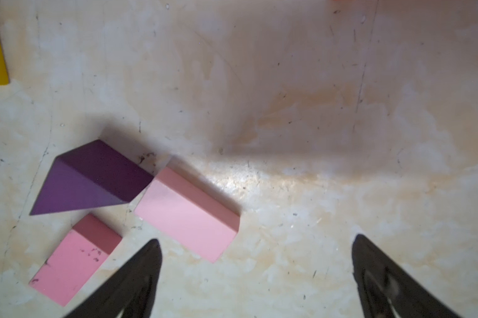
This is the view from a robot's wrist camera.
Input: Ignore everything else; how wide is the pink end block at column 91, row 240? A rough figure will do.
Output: Just about 3 cm.
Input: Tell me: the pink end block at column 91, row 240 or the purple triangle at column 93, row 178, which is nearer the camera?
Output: The purple triangle is closer to the camera.
